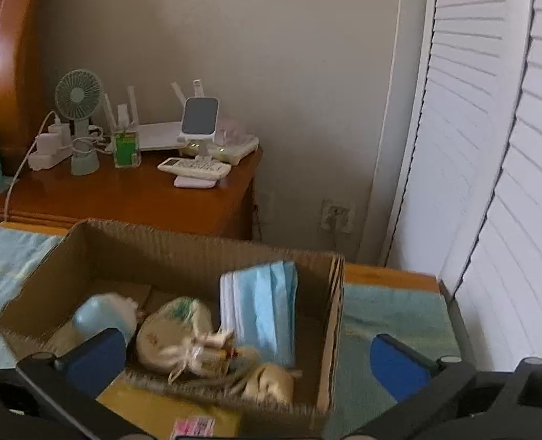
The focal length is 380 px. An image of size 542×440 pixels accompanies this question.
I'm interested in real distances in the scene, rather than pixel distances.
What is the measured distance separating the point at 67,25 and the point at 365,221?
91.6cm

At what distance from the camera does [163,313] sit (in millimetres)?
274

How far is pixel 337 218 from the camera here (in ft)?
3.15

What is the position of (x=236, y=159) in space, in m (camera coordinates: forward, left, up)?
(0.741, 0.066, 0.120)

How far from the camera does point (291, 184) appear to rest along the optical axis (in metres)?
0.93

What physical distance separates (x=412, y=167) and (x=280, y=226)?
384 mm

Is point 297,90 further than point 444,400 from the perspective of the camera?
Yes

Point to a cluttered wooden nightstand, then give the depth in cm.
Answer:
(139,197), 62.4 cm

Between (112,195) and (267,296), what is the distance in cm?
45.8

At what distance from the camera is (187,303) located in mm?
281

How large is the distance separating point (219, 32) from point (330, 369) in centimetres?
77.4

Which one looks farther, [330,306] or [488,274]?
[488,274]

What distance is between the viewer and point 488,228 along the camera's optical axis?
1.040 ft

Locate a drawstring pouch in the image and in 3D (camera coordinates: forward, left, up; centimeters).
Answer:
[170,335], at (25.9, 7.2, -8.3)

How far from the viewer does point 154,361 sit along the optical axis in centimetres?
23.8

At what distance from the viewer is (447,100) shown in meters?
0.56

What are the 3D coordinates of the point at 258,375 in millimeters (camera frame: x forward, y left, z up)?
(228, 7, -99)

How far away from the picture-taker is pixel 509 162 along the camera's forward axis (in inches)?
11.26

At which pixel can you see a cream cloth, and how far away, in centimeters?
(269, 383), 22.2 centimeters

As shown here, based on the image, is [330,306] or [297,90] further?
[297,90]
